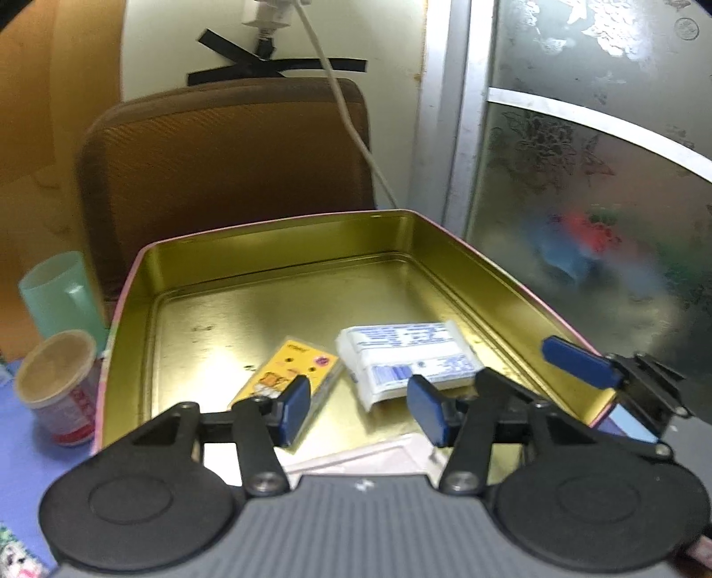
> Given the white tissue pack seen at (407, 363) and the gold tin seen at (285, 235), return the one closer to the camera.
white tissue pack
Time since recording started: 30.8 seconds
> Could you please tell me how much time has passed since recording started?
30.8 seconds have passed since recording started.
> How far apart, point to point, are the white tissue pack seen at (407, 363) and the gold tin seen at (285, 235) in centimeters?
19.5
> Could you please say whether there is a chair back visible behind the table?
Yes, a brown chair back is visible behind the table.
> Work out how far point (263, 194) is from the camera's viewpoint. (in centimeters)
36.3
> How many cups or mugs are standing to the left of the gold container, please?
Two cups.
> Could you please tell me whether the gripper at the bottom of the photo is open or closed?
It is open.
